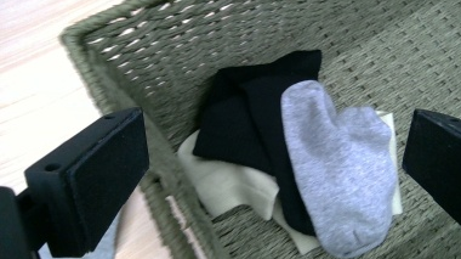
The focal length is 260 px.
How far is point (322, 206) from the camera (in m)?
0.182
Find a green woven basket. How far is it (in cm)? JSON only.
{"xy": [409, 29], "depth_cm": 27.2}
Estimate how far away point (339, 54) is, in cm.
26.1
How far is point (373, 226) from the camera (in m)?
0.178
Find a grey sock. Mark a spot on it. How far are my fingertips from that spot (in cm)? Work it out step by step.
Where the fingertips would meet: at (280, 121), depth: about 11.2 cm
Grey sock: at (345, 174), depth: about 18.0 cm
Forward = object depth - fingertip depth = 18.0 - 11.2 = 6.8 cm
Right of the fingertips: about 5.0 cm
Down from the fingertips: about 3.7 cm
Straight-line distance = sqrt(forward^2 + right^2 + down^2) = sqrt(6.8^2 + 5.0^2 + 3.7^2) = 9.2 cm
